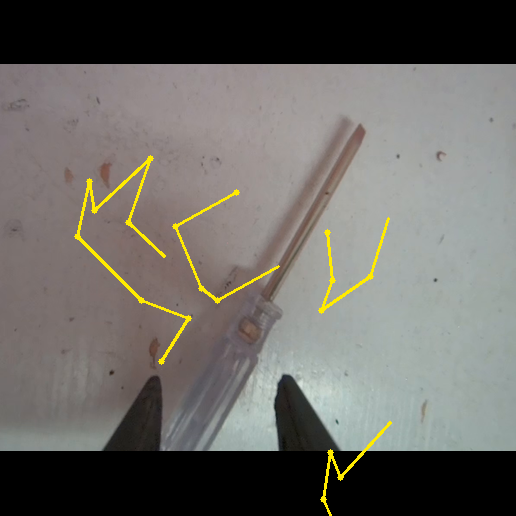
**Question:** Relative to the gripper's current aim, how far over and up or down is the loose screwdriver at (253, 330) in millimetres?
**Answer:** 15 mm right, then 3 mm up.

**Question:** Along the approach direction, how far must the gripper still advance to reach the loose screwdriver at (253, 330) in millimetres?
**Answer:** 25 mm.

